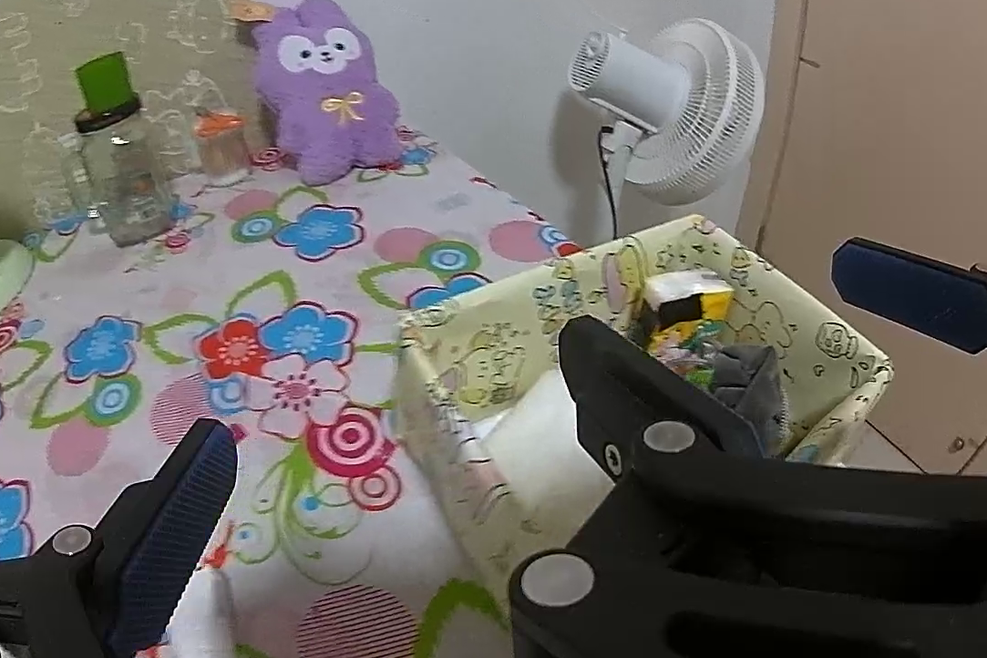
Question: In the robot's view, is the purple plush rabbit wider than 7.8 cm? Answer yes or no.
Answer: yes

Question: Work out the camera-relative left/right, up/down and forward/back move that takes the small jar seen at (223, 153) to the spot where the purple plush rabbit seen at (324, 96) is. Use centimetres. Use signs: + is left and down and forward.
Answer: (-12, -5, -2)

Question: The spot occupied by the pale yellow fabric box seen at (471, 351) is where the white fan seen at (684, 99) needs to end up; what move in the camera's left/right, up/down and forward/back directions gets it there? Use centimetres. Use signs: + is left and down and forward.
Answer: (+34, +28, -43)

